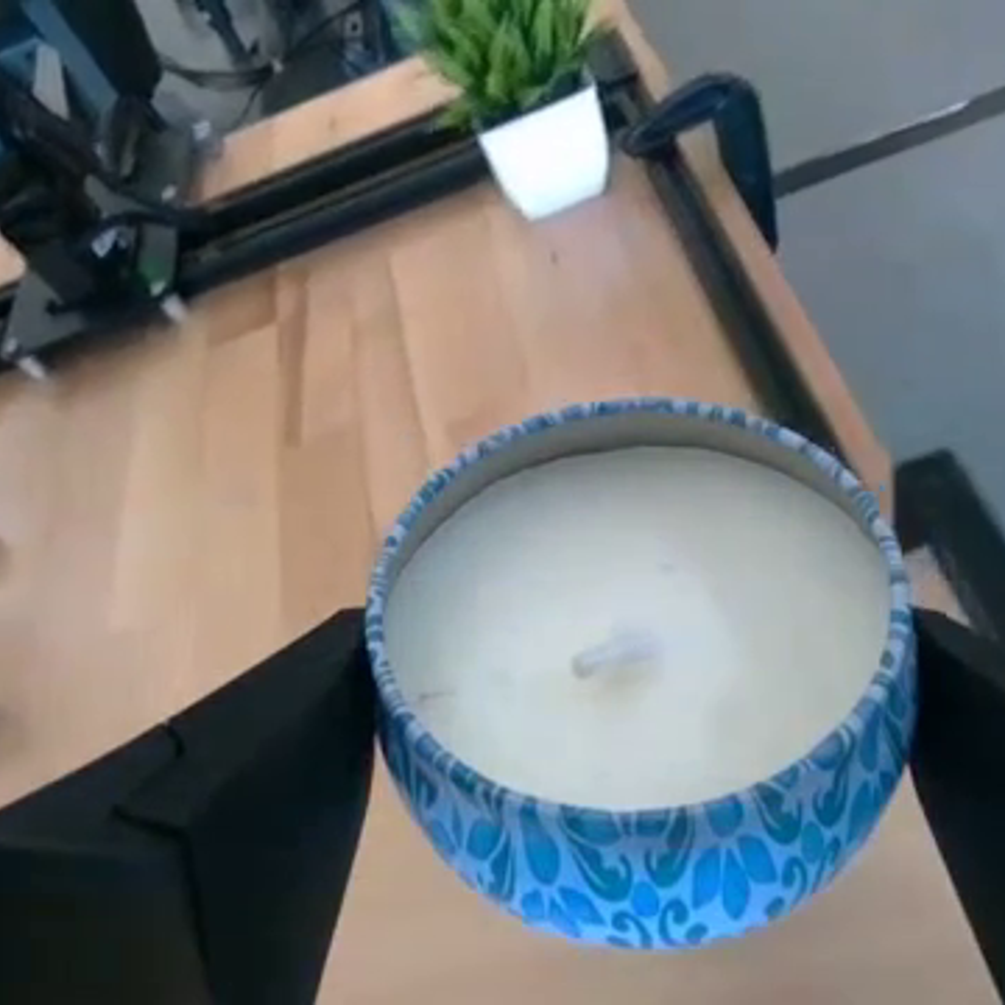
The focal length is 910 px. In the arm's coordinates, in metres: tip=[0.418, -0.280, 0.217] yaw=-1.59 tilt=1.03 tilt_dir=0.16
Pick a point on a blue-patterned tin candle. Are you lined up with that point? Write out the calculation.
Blue-patterned tin candle: pixel (635, 657)
Spot straight below the gripper: (650, 649)
Error right in the image ≈ 0.000 m
Error up in the image ≈ -0.006 m
Image right, in the arm's axes = (cos(yaw), sin(yaw)) = (cos(-1.59), sin(-1.59)) = (-0.019, -1.000)
Image up, in the arm's axes = (-sin(yaw), cos(yaw)) = (1.000, -0.019)
Move = error right × image right + error up × image up = 0.000 × (-0.019, -1.000) + (-0.006) × (1.000, -0.019) = (-0.006, 0.000) m
Target = tip + move = (0.418, -0.280) + (-0.006, 0.000) = (0.412, -0.280) m
Distance to move = √((-0.006)² + 0.000²) = 0.006 m
Lined up (within 0.02 m)? 0.006 < 0.02, so yes
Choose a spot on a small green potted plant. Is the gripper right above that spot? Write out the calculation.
Small green potted plant: pixel (523, 82)
Spot straight below the gripper: (650, 649)
Error right in the image ≈ -0.071 m
Error up in the image ≈ 0.398 m
Image right, in the arm's axes = (cos(yaw), sin(yaw)) = (cos(-1.59), sin(-1.59)) = (-0.019, -1.000)
Image up, in the arm's axes = (-sin(yaw), cos(yaw)) = (1.000, -0.019)
Move = error right × image right + error up × image up = -0.071 × (-0.019, -1.000) + 0.398 × (1.000, -0.019) = (0.399, 0.063) m
Target = tip + move = (0.418, -0.280) + (0.399, 0.063) = (0.817, -0.217) m
Distance to move = √(0.399² + 0.063²) = 0.404 m
Lined up (within 0.02 m)? 0.404 ≥ 0.02, so no
